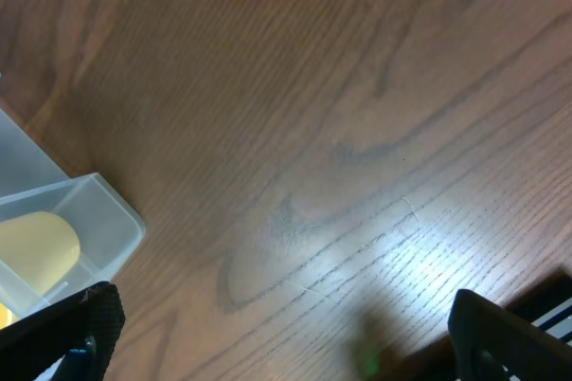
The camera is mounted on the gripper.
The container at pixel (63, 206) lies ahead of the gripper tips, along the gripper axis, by 0.189 meters.
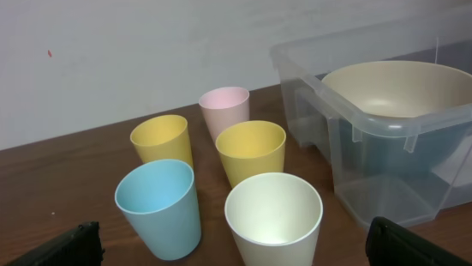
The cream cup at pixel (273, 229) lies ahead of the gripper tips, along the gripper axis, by 0.139 meters.
